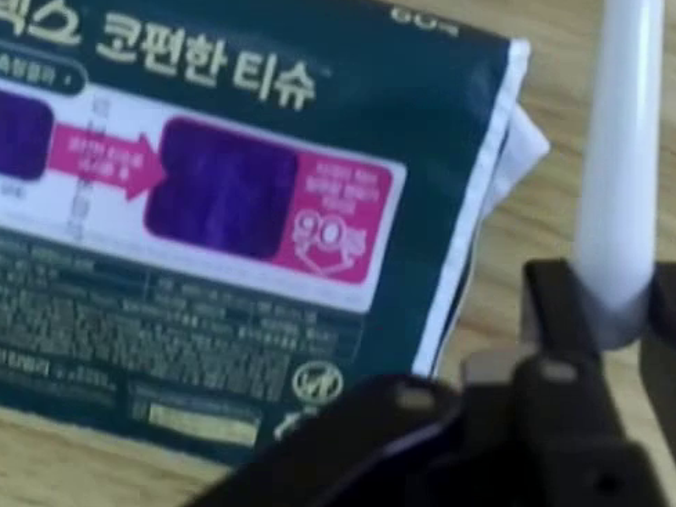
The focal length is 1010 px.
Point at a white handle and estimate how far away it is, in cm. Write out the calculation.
Location: (621, 169)
Endpoints: (583, 159), (657, 162)
Apparent size = sqrt((657 - 583)^2 + (162 - 159)^2) = 74 px
Real size ≈ 1.1 cm
Distance from the camera = focal length * real size / apparent size = 1010 * 1.1 / 74 = 15.0 cm
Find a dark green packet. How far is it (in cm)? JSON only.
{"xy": [104, 162], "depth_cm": 20.2}
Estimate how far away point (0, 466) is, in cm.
26.1
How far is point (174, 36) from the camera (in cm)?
19.7
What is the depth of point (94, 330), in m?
0.217
